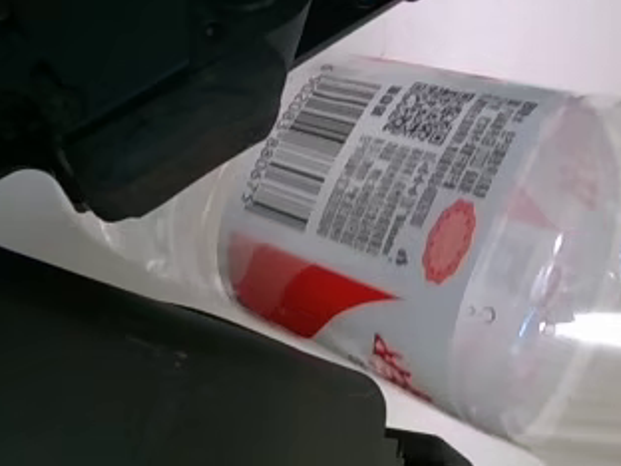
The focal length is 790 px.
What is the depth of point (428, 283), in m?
0.115
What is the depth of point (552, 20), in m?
0.368
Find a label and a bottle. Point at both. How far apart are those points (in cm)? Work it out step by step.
Label: pixel (359, 220), depth: about 12.3 cm
Bottle: pixel (530, 257), depth: about 11.1 cm
Difference in the image plane: about 2.4 cm
Depth difference = 12.3 - 11.1 = 1.2 cm
Total distance = sqrt(difference in the image plane^2 + depth difference^2) = sqrt(2.4^2 + 1.2^2) = 2.7 cm
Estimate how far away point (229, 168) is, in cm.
13.9
